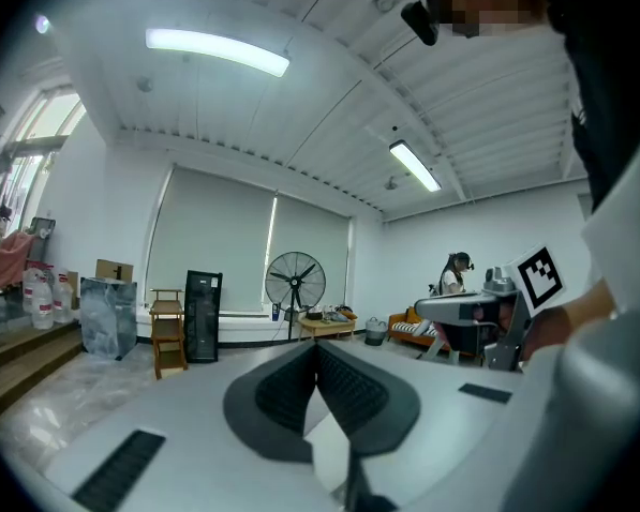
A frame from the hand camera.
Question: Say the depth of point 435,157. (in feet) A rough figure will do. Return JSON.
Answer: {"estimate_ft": 5}

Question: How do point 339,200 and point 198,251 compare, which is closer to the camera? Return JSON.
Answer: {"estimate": "point 198,251"}

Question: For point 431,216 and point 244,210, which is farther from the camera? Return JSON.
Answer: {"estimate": "point 431,216"}

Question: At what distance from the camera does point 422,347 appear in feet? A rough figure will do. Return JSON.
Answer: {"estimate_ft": 8}

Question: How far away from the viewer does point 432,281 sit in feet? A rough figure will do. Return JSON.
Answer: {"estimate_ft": 9}

